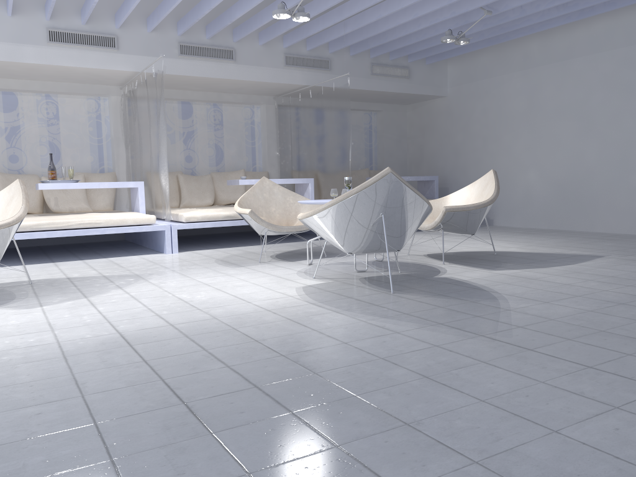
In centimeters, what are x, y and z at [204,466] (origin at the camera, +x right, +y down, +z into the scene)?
(-27, 54, 132)

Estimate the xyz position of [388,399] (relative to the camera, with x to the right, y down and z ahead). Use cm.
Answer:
(22, 49, 170)

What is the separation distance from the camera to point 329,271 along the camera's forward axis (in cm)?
420

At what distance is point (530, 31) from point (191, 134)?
4.68m

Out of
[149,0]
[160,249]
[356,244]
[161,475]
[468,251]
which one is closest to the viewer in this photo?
[161,475]

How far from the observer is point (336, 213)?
11.2 feet

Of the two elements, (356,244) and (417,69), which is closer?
(356,244)

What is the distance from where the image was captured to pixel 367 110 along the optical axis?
923 cm

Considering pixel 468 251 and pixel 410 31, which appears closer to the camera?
pixel 468 251

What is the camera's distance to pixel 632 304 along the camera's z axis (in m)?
2.88

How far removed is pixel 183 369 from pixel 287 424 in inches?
25.2

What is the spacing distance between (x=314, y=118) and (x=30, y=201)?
12.0 feet

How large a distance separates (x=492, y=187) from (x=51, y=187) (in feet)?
14.3

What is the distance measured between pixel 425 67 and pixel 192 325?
6891 mm

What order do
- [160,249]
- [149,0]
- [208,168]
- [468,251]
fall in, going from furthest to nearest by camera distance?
[208,168]
[149,0]
[160,249]
[468,251]

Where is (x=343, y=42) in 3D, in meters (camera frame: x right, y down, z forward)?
(0.33, -2.58, 7.24)

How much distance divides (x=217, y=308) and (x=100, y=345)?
0.76 m

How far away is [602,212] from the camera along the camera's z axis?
6.64 meters

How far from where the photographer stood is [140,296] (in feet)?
11.2

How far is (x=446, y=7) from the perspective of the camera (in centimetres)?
608

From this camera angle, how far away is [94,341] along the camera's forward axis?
242 cm

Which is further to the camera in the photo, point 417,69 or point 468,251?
point 417,69

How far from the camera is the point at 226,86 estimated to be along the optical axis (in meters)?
7.33
